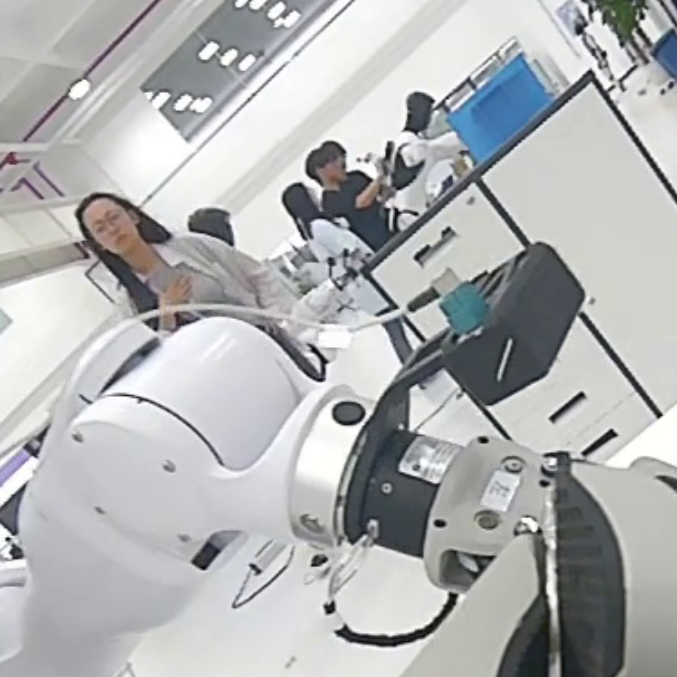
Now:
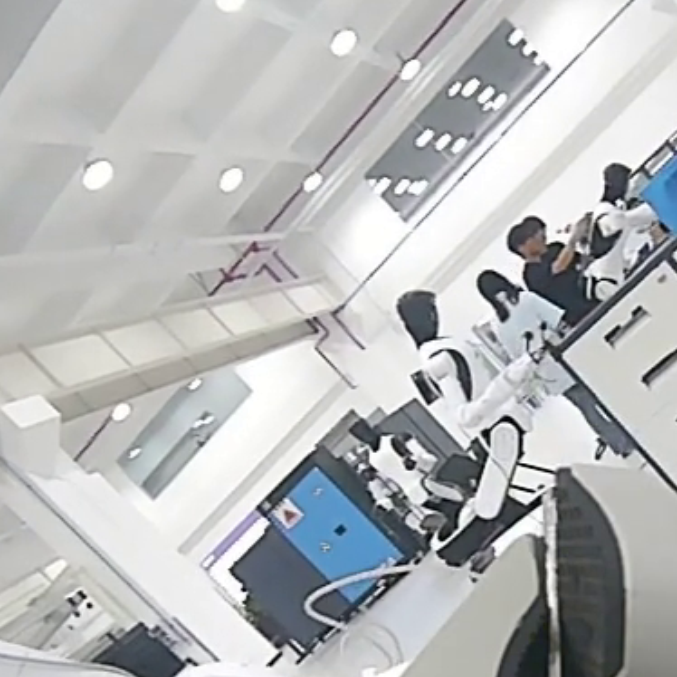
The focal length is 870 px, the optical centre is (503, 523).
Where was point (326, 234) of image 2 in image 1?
[96, 148]
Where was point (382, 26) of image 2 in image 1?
out of view
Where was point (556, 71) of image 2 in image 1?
out of view
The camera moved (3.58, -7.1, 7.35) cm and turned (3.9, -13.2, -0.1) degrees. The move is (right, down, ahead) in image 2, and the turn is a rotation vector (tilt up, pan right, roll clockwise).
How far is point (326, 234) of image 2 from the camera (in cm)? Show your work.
Same point in image 1: (96, 148)
Lens distortion: too large to triangulate
Depth by eye ≈ 629.4 cm
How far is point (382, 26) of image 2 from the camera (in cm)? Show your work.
Same point in image 1: out of view, so can't triangulate
Depth by eye ≈ 591.2 cm
